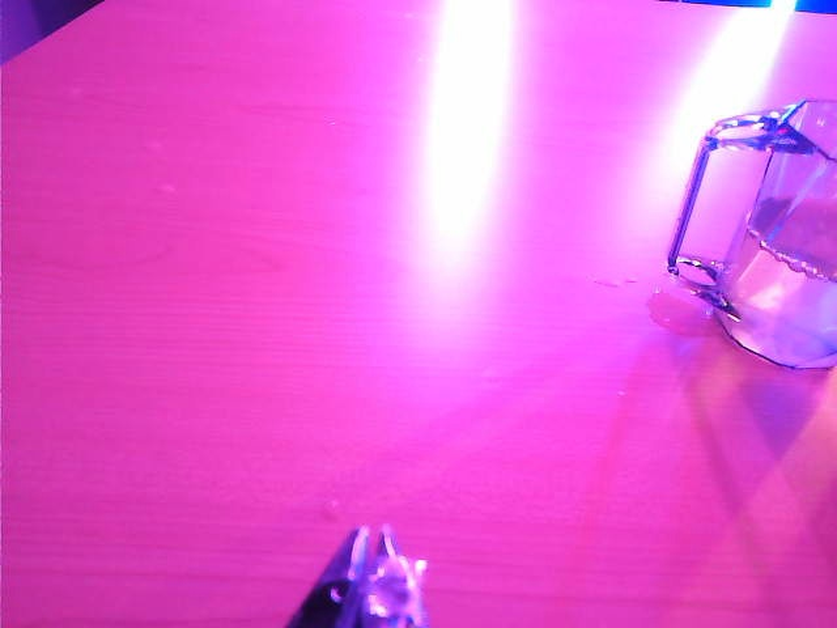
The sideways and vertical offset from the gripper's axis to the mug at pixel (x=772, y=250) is 15.6 cm right and 2.1 cm down.
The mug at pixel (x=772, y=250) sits 25.8 cm from the camera.
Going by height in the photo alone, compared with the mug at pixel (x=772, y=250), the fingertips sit lower.
